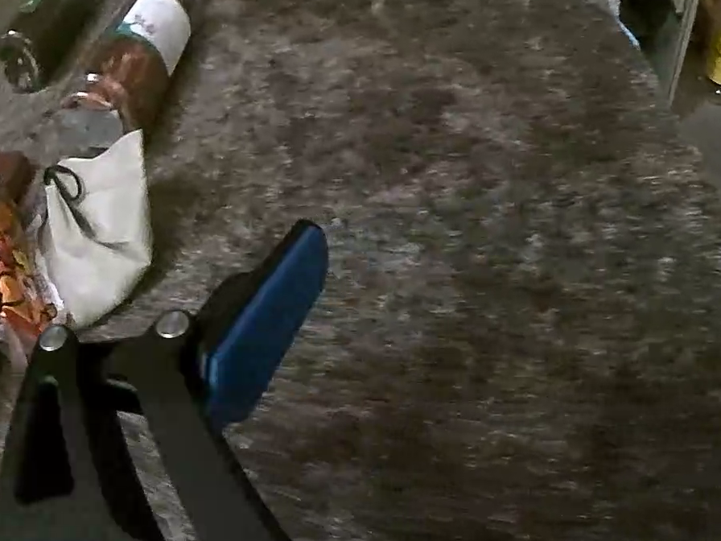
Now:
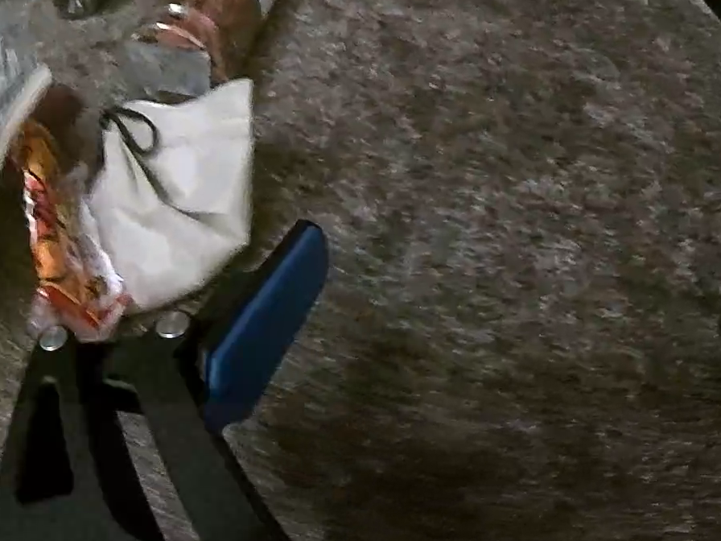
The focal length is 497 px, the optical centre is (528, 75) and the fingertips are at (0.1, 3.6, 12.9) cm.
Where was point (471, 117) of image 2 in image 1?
[336, 139]
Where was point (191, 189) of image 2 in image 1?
[109, 224]
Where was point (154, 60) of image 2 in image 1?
[79, 123]
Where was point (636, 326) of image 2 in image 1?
[468, 321]
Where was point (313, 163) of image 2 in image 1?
[206, 194]
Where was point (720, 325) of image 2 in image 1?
[560, 318]
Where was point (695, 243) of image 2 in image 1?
[544, 238]
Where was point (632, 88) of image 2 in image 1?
[492, 91]
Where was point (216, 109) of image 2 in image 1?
[122, 157]
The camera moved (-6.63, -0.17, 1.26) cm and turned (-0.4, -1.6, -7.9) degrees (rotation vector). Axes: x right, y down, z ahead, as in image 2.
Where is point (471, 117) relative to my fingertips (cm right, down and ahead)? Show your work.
Match in image 1: (336, 139)
Lens distortion: too large to triangulate
Depth by eye ≈ 22.4 cm
Right of the camera = (x − centre x) × depth ÷ focal length = (471 − 528) × 22.4 ÷ 497 = -2.6 cm
Down from the camera = (y − centre y) × depth ÷ focal length = (117 − 75) × 22.4 ÷ 497 = 1.9 cm
Offset = (right, down, depth) − fingertips = (-2.6, 1.9, 22.4) − (0.1, 3.6, 12.9) = (-2.7, -1.7, 9.5) cm
Between the fingers? no
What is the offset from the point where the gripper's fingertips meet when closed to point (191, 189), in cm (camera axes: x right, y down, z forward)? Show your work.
Match in image 1: (109, 224)
Lens distortion: too large to triangulate
Depth by eye ≈ 14.1 cm
Right of the camera ≈ -11.8 cm
Down from the camera ≈ 4.0 cm
Offset = (right, down, depth) − fingertips = (-11.8, 4.0, 14.1) − (0.1, 3.6, 12.9) = (-11.9, 0.4, 1.2) cm
Between the fingers? no
